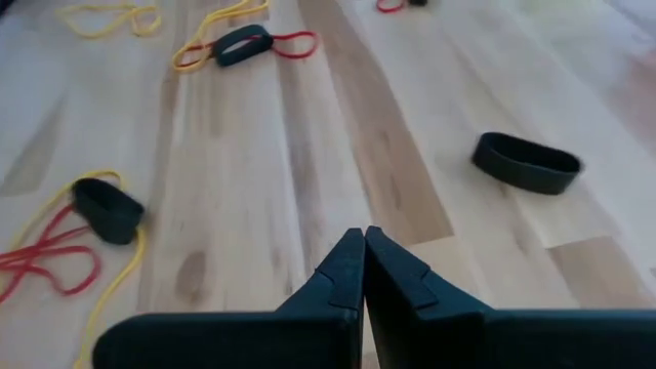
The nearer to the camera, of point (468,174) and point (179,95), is point (468,174).
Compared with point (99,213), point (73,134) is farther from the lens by 7.3 centimetres.
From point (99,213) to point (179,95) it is 12.9 centimetres.
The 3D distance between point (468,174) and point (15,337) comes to 27.5 centimetres.
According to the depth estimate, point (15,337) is 17.8 centimetres from the camera.
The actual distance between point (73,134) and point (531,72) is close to 37.1 centimetres.
